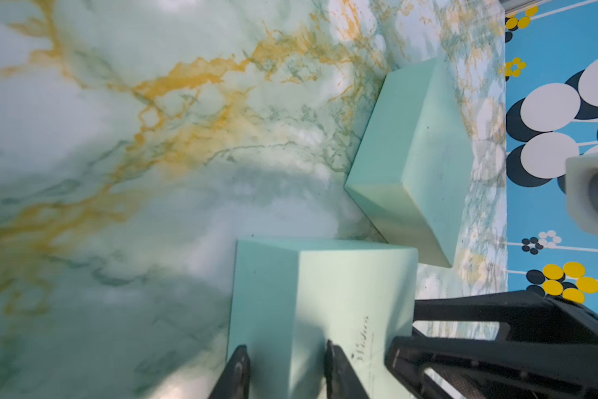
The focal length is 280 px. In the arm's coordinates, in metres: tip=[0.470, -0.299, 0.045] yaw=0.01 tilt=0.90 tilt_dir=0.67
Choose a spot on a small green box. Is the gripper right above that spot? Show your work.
Small green box: at (338, 297)
Going straight down, the gripper lands at: (279, 364)
Gap right in the image ≈ 0.020 m
Gap up in the image ≈ 0.020 m
Image right, in the arm's axes = (cos(yaw), sin(yaw)) = (cos(0.01), sin(0.01)) = (1.000, 0.010)
Image up, in the arm's axes = (-sin(yaw), cos(yaw)) = (-0.010, 1.000)
Move = gap right × image right + gap up × image up = 0.020 × (1.000, 0.010) + 0.020 × (-0.010, 1.000) = (0.020, 0.020) m
Target = tip + move = (0.470, -0.299) + (0.020, 0.020) = (0.490, -0.279) m
Length of the move = √(0.020² + 0.020²) = 0.028 m
Lined up (within 0.02 m)? 0.028 ≥ 0.02, so no
